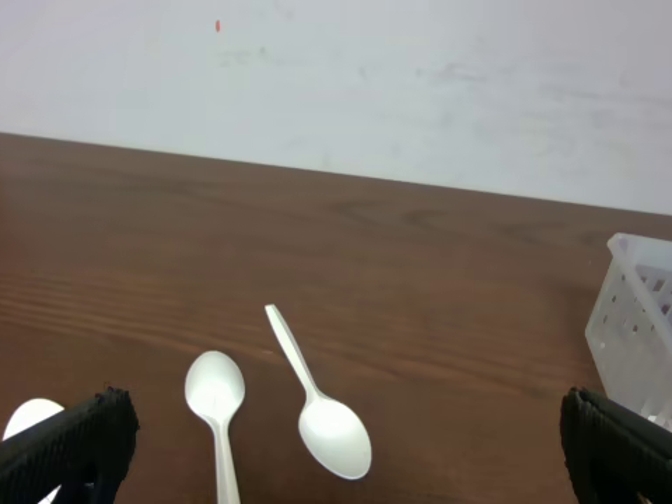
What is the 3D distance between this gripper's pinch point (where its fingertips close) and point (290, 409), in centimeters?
21.0

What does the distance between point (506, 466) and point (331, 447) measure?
0.354 feet

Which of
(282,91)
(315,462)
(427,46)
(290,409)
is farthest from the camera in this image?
(282,91)

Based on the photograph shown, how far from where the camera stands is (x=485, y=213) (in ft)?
1.823

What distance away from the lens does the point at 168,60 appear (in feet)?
1.838

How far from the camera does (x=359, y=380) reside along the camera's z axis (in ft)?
1.040

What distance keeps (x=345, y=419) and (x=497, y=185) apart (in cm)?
43.4

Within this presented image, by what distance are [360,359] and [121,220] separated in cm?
29.2

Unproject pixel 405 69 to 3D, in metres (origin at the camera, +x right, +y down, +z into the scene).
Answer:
(0.082, -0.216, 0.537)

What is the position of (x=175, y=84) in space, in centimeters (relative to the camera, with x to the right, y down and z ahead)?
(-20.2, -21.1, 57.5)

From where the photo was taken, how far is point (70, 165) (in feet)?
1.840

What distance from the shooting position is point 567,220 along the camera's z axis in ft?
1.829

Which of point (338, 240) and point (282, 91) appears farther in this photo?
point (282, 91)

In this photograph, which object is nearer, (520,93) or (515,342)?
(515,342)

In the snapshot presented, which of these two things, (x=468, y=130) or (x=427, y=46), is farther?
(x=468, y=130)

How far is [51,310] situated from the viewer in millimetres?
348

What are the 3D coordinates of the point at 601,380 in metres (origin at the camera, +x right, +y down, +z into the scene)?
(0.200, 0.097, 0.337)

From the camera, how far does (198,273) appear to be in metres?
0.404

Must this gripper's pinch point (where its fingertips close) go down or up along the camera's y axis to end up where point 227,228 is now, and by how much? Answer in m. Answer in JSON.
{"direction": "up", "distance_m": 0.058}

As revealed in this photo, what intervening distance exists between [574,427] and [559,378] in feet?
0.917

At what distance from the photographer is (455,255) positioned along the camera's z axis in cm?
46.8

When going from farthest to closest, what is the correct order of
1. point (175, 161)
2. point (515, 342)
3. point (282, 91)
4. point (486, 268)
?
point (175, 161) > point (282, 91) > point (486, 268) > point (515, 342)

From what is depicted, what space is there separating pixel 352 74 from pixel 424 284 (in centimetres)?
28.2

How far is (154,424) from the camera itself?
10.78 inches

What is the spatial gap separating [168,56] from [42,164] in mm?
203

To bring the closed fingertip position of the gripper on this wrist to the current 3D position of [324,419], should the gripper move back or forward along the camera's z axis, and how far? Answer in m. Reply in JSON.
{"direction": "forward", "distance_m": 0.180}

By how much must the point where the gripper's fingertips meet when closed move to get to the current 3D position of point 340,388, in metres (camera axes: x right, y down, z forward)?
(0.003, 0.059, 0.214)
